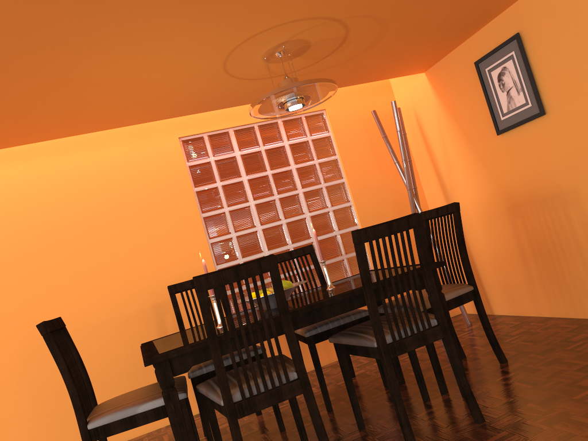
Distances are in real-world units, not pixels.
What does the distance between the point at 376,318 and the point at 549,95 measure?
163 centimetres

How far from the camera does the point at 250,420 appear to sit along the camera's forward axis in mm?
2688

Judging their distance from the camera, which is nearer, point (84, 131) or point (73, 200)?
point (84, 131)

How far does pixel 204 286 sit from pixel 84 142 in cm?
198

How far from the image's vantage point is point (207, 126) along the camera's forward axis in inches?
134

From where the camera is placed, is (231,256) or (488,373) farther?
(231,256)

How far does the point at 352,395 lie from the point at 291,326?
0.61 m

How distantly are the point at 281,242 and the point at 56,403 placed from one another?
5.39ft

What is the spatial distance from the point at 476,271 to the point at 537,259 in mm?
573

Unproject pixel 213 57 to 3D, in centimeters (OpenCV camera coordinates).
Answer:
(-36, -72, 226)

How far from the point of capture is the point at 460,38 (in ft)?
9.79

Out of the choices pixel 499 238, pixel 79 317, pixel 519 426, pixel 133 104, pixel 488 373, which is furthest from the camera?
pixel 499 238

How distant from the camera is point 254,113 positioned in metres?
2.42

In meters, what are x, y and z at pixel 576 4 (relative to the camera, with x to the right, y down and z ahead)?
(1.31, -1.00, 2.36)

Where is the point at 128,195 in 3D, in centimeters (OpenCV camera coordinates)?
(-103, -16, 319)

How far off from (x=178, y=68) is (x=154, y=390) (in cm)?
137

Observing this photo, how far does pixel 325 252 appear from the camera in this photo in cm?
355

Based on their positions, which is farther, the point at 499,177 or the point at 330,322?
the point at 499,177

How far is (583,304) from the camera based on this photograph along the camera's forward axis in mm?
2745

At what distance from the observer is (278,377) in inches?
66.4

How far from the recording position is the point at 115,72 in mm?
2127

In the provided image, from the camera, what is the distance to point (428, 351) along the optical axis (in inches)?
89.4

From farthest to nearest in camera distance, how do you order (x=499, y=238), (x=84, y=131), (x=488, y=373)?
(x=499, y=238) > (x=84, y=131) > (x=488, y=373)
